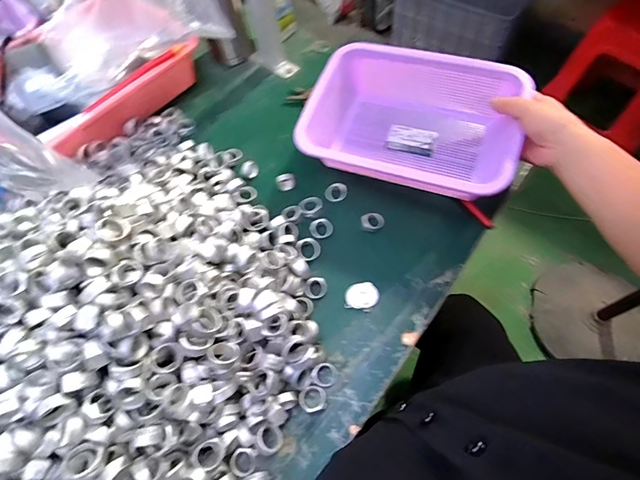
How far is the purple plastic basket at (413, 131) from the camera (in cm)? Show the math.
Edge pixels: (311, 93), (524, 141)
Real span ≈ 28.9 cm
Span in the image = √((524 - 311)² + (141 - 93)²) = 218 px
Focal length ≈ 370 px
Distance = focal length · real span / span in the image = 370 · 28.9 / 218 = 49.1 cm
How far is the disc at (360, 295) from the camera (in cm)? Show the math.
Edge pixels: (344, 295), (380, 295)
Real span ≈ 4.2 cm
Span in the image = 380 - 344 = 36 px
Distance = focal length · real span / span in the image = 370 · 4.2 / 36 = 43.2 cm
